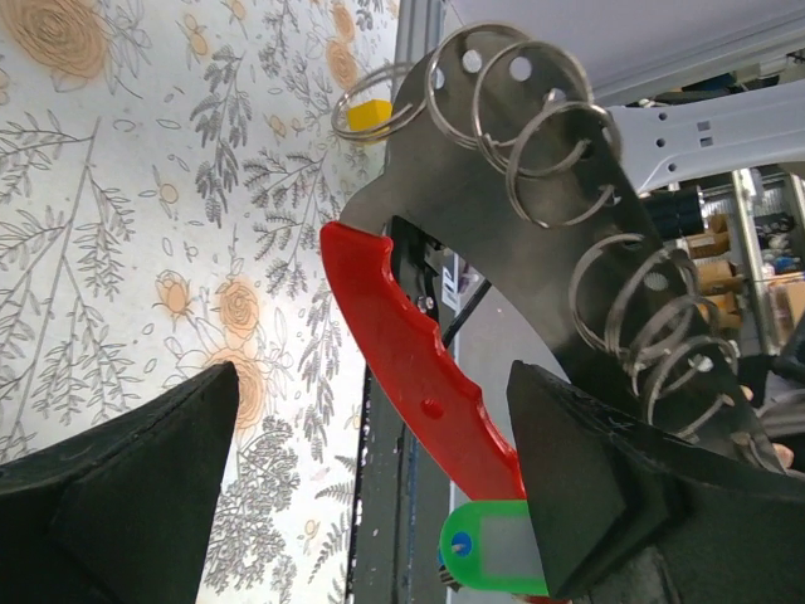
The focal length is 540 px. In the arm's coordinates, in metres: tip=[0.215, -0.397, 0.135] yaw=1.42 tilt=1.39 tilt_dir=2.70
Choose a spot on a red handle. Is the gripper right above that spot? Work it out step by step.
Red handle: at (434, 395)
Where the gripper would land: (375, 375)
Offset right in the image: about 0.011 m
Offset up in the image: about -0.004 m
Image right, in the arm's axes = (cos(yaw), sin(yaw)) = (cos(1.42), sin(1.42)) = (0.150, 0.989)
Image up, in the arm's axes = (-sin(yaw), cos(yaw)) = (-0.989, 0.150)
Move = offset right * image right + offset up * image up = 0.011 * (0.150, 0.989) + (-0.004) * (-0.989, 0.150) = (0.006, 0.010) m
New position = tip + move = (0.215, -0.397) + (0.006, 0.010) = (0.221, -0.387) m
Length of the move = sqrt(0.006^2 + 0.010^2) = 0.012 m
Lined up (within 0.02 m)? 0.012 < 0.02, so yes
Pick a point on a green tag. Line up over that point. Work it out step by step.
Green tag: at (505, 566)
Where the gripper would land: (375, 375)
Offset right in the image: about 0.007 m
Offset up in the image: about -0.046 m
Image right, in the arm's axes = (cos(yaw), sin(yaw)) = (cos(1.42), sin(1.42)) = (0.150, 0.989)
Image up, in the arm's axes = (-sin(yaw), cos(yaw)) = (-0.989, 0.150)
Move = offset right * image right + offset up * image up = 0.007 * (0.150, 0.989) + (-0.046) * (-0.989, 0.150) = (0.047, 0.000) m
New position = tip + move = (0.215, -0.397) + (0.047, 0.000) = (0.262, -0.397) m
Length of the move = sqrt(0.047^2 + 0.000^2) = 0.047 m
Already lined up (within 0.02 m)? 0.047 >= 0.02, so no
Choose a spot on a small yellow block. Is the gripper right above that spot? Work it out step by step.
Small yellow block: at (360, 122)
Where the gripper would land: (375, 375)
Offset right in the image: about 0.137 m, ignoring height (the point only appears left of the landing spot because of the viewpoint)
Offset up in the image: about 0.226 m
Image right, in the arm's axes = (cos(yaw), sin(yaw)) = (cos(1.42), sin(1.42)) = (0.150, 0.989)
Image up, in the arm's axes = (-sin(yaw), cos(yaw)) = (-0.989, 0.150)
Move = offset right * image right + offset up * image up = 0.137 * (0.150, 0.989) + 0.226 * (-0.989, 0.150) = (-0.203, 0.169) m
New position = tip + move = (0.215, -0.397) + (-0.203, 0.169) = (0.012, -0.228) m
Length of the move = sqrt((-0.203)^2 + 0.169^2) = 0.264 m
Lined up (within 0.02 m)? 0.264 >= 0.02, so no
